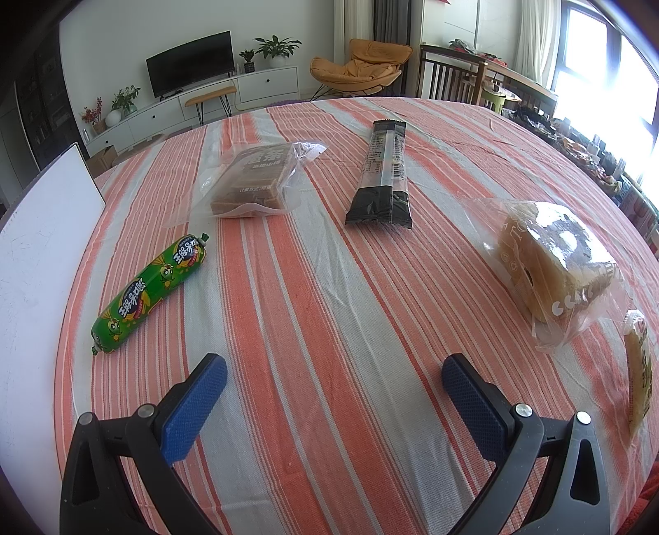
**Question:** the depth at the surface at (x=274, y=373)?
1) 21.0 cm
2) 10.9 cm
3) 5.7 cm
**Answer:** 2

**Question:** Report the depth value at the surface at (x=489, y=151).
1) 12.7 cm
2) 26.2 cm
3) 6.2 cm
4) 3.0 cm
**Answer:** 2

**Question:** Tell me which of the surface at (x=292, y=306) and the surface at (x=377, y=116) sits nearer to the lens.
1) the surface at (x=377, y=116)
2) the surface at (x=292, y=306)
**Answer:** 2

**Question:** Please tell me the depth of the surface at (x=527, y=192) as seen from the camera.
1) 9.9 cm
2) 20.7 cm
3) 4.7 cm
4) 43.4 cm
**Answer:** 2

**Question:** Determine whether the surface at (x=261, y=203) is located at a distance greater than 7.9 cm from the camera.
1) Yes
2) No
**Answer:** 1

**Question:** camera to the surface at (x=361, y=273) distance pls
1) 6.9 cm
2) 14.2 cm
**Answer:** 2

**Question:** Report the point-to-point distance between the surface at (x=489, y=151) and the surface at (x=292, y=306).
1) 51.9 cm
2) 33.0 cm
**Answer:** 2

